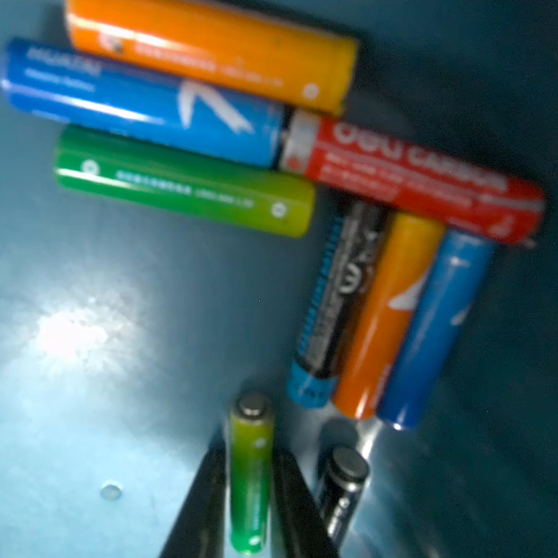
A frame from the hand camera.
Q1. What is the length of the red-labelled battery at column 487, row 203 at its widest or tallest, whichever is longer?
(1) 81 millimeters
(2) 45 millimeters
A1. (2) 45 millimeters

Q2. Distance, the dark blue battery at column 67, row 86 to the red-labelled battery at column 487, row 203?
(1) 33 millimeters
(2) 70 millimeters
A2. (2) 70 millimeters

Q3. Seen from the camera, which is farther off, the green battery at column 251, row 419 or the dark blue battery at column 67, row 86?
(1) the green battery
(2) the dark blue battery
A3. (1) the green battery

